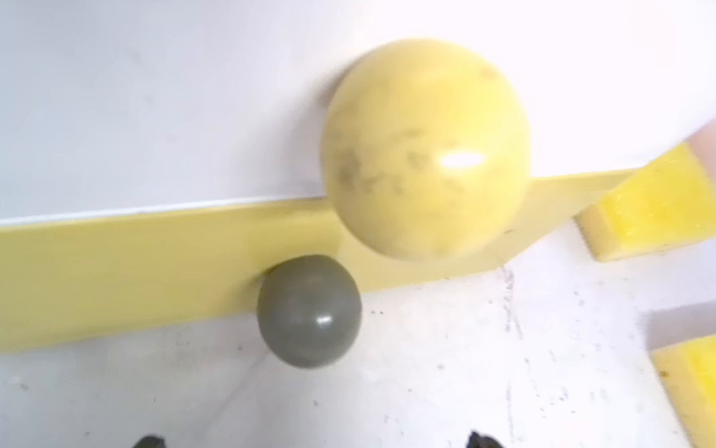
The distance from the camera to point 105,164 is 2.7 inches.
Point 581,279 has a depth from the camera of 8.2 inches.
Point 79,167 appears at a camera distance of 2.7 inches.
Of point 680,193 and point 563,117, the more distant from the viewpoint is point 680,193.
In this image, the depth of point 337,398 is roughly 6.1 inches.
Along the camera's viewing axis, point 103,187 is 2.9 inches out.
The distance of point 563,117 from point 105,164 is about 3.3 inches.
